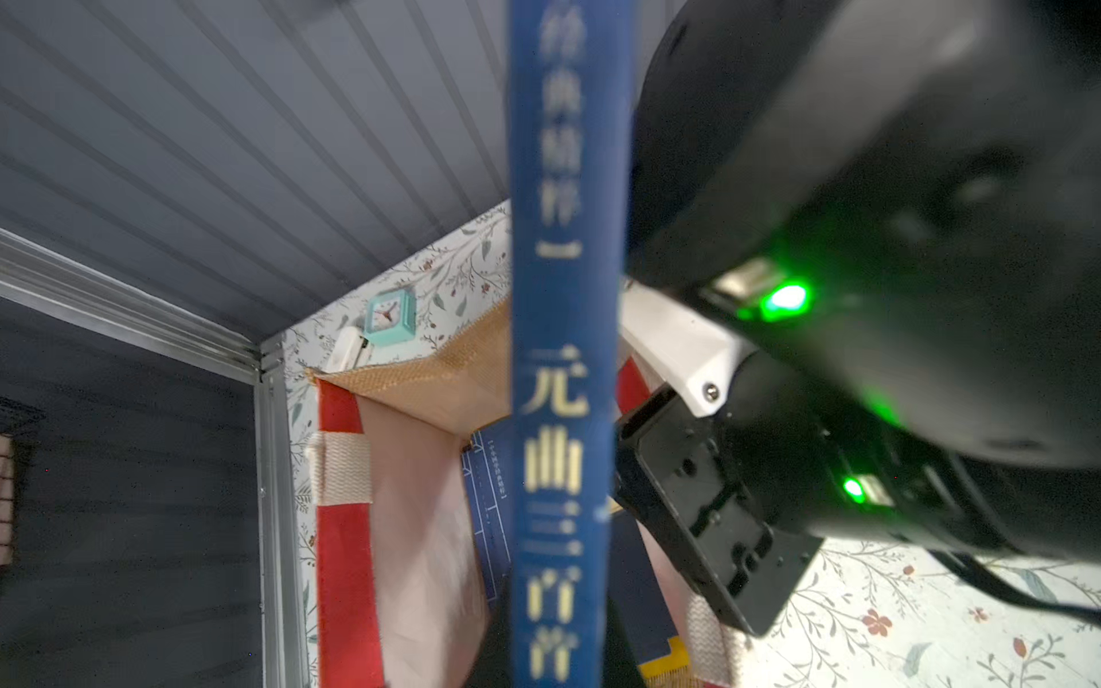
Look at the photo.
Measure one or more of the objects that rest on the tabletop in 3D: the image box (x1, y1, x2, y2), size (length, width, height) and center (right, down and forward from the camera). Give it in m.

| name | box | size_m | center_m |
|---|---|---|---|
| teal alarm clock | [364, 289, 416, 346] | [0.067, 0.066, 0.031] | [-0.218, -0.031, 0.539] |

